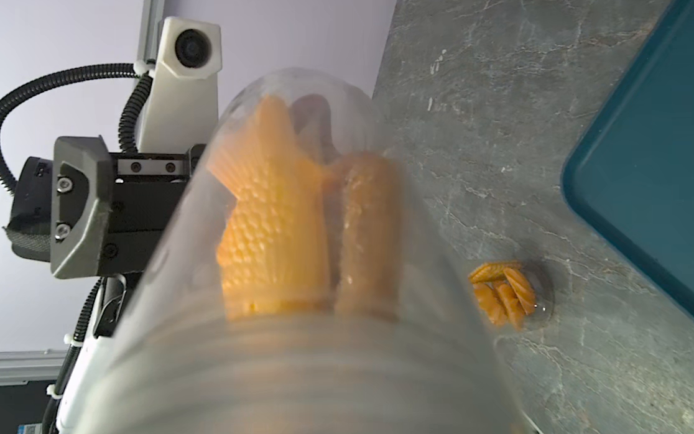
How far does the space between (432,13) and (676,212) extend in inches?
15.27

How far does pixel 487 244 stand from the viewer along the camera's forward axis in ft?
1.62

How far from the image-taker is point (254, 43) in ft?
2.11

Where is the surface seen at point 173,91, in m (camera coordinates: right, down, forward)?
(-0.088, -0.059, 0.197)

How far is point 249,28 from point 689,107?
1.781 ft

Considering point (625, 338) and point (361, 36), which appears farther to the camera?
point (361, 36)

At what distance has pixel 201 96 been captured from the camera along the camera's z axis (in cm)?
20.5

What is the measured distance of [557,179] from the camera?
1.390ft

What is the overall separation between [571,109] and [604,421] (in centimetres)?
24.9

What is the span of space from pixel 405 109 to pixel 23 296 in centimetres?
68.3

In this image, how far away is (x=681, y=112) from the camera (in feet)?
1.10

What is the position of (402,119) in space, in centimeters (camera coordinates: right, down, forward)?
(8.2, -14.2, 64.7)

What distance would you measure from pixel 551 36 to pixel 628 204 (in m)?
0.17

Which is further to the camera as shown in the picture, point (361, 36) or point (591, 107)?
point (361, 36)

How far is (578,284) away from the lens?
40.5 centimetres

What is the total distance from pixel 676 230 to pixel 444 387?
0.35 metres

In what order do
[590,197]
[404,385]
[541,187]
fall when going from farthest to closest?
[541,187] > [590,197] > [404,385]

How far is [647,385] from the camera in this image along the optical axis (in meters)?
0.36

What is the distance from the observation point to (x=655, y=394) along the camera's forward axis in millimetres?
354

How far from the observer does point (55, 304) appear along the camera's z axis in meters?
0.68

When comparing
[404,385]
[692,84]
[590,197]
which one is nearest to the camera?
[404,385]

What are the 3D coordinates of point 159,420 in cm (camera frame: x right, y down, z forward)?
(-3.7, 3.7, 8.2)

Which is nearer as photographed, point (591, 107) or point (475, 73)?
point (591, 107)
